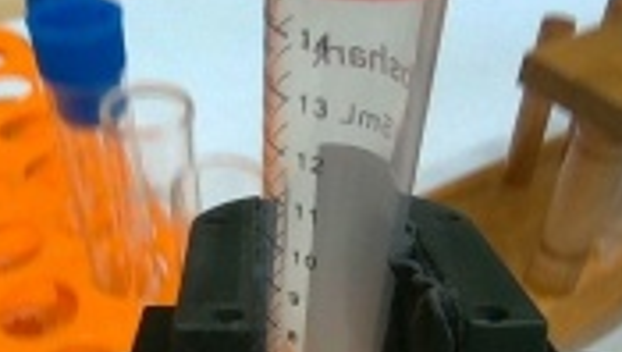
Is the spot at <72, 183> or the spot at <531, 76> the nearer one? The spot at <72, 183>.
From the camera, how far is the spot at <318, 115>? No need to be exact. 6 cm.
Range to the spot at <517, 1>? No need to be exact. 41 cm.
